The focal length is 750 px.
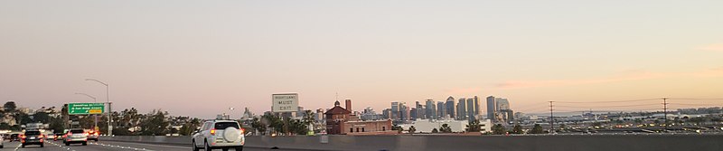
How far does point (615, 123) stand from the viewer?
28.6m

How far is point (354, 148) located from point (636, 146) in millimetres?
16513

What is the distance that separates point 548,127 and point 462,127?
28.5 metres

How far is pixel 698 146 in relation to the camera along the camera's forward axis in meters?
15.1

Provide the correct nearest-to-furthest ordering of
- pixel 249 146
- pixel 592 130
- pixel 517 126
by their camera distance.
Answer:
pixel 592 130, pixel 517 126, pixel 249 146

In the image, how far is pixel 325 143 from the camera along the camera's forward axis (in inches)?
1393

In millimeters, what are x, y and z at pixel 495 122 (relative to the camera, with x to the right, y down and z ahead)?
(7509, 2629, 41938)

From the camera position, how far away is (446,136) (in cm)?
2478

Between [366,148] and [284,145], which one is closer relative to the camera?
[366,148]

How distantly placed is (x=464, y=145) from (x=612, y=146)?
6.66 metres

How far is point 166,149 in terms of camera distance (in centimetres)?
4116

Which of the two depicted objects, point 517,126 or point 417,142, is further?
point 517,126

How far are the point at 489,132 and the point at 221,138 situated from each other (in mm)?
13387

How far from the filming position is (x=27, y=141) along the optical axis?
54875 millimetres

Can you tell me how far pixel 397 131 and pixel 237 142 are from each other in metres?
45.9

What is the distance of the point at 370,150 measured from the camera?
30.3 meters

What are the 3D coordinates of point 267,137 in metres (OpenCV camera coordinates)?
(-5.41, 3.57, 42.91)

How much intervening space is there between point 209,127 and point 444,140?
1185 centimetres

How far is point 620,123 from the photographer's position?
92.9ft

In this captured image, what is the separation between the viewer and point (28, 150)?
46594 mm

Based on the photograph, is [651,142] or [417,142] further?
[417,142]

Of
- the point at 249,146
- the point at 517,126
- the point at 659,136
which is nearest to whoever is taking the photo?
the point at 659,136

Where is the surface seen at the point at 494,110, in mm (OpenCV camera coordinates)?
(9131, 2414, 51344)
